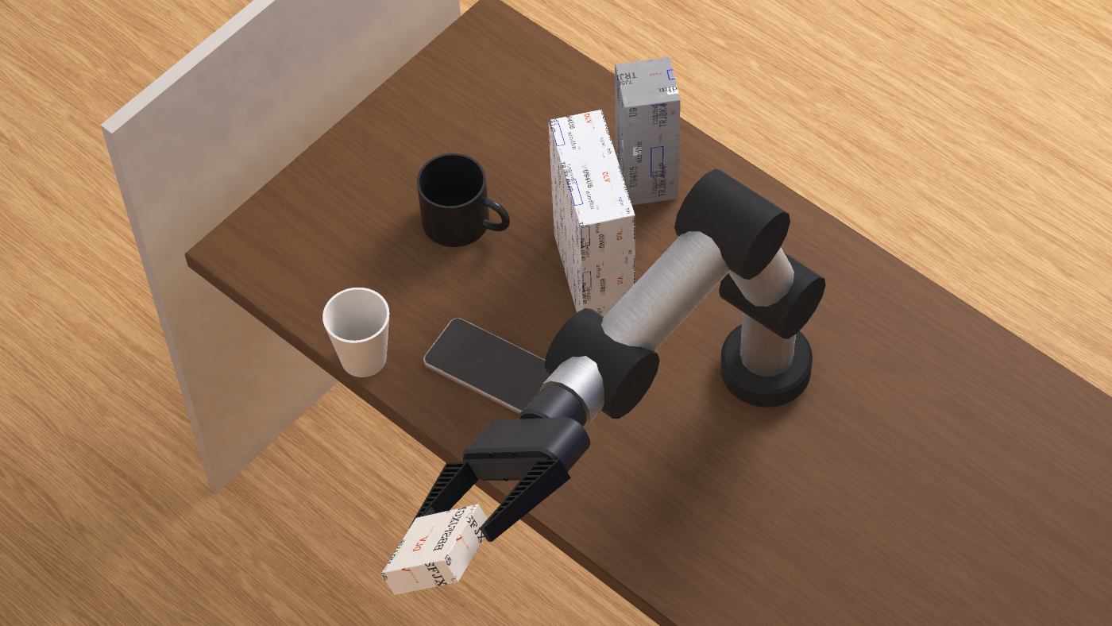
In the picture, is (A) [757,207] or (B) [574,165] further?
(B) [574,165]

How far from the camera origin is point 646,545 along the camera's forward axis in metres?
2.644

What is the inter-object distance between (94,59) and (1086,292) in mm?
1661

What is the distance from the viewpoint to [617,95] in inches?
110.55

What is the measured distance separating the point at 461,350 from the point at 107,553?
0.868 m

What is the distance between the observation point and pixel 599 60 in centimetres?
389.3

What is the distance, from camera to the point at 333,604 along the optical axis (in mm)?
3343

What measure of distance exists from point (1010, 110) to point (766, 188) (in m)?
1.024

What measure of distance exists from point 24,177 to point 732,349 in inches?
59.60

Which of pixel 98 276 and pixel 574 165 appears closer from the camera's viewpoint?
pixel 574 165

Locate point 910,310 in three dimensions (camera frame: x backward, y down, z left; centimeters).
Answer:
(-281.1, -0.3, -42.4)

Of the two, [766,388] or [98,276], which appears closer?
[766,388]

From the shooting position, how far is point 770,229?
7.836 feet

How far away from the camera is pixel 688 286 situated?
2.398 m

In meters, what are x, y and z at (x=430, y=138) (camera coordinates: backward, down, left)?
(-2.980, -0.221, 0.158)

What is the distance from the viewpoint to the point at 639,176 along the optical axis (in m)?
2.865

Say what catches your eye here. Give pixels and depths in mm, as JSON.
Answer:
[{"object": "box", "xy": [435, 550], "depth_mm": 2231}]

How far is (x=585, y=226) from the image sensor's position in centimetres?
261.8
